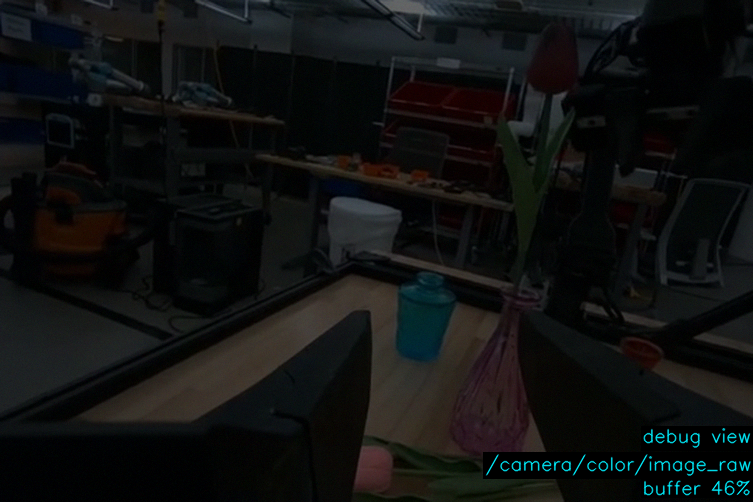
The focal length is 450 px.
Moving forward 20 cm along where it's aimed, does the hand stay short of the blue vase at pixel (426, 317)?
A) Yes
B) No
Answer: A
